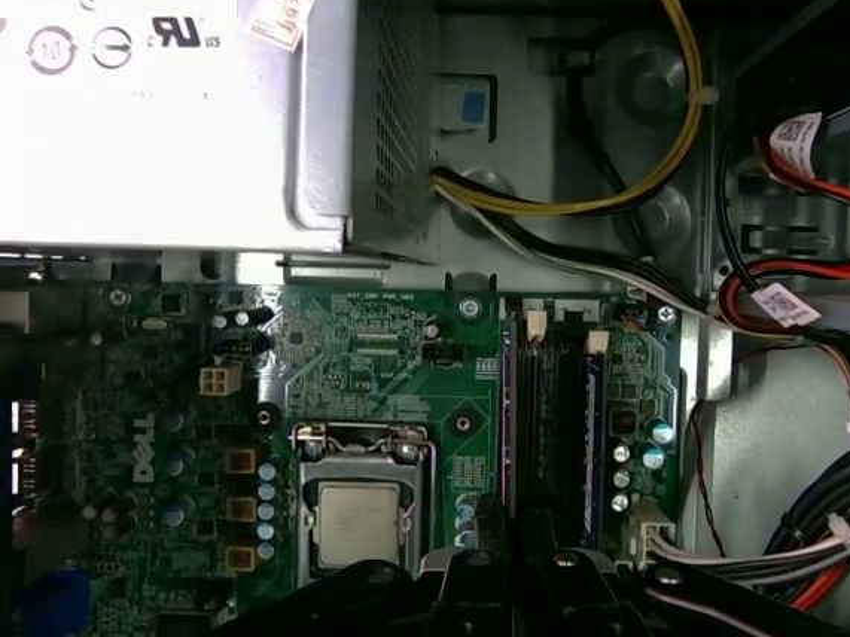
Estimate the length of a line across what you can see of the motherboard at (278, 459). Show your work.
True size ~ 24.4 cm
Edges: (27, 459), (676, 459)
Size in the image = 676 - 27 = 649 px
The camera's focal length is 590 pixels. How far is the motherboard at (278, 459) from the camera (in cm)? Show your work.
Depth = focal length * true size / size in the image = 590 * 24.4 / 649 = 22.2 cm
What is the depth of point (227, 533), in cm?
22.1
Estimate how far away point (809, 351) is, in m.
0.23
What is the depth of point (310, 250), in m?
0.08
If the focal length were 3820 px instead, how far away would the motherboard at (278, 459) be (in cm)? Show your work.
Depth = focal length * true size / size in the image = 3820 * 24.4 / 649 = 143.6 cm
